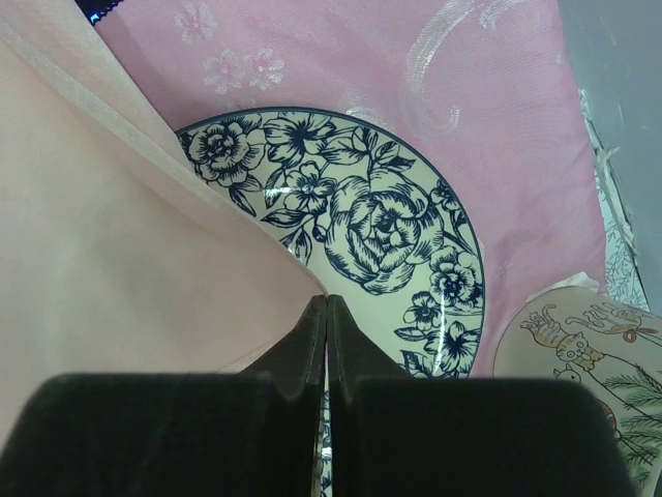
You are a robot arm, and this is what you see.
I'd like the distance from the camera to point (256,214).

19.4 centimetres

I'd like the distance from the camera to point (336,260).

21.1 centimetres

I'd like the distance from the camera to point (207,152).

17.3 centimetres

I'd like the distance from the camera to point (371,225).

21.2 centimetres

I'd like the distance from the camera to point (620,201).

29.3 centimetres

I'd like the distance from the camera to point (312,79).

18.8 centimetres

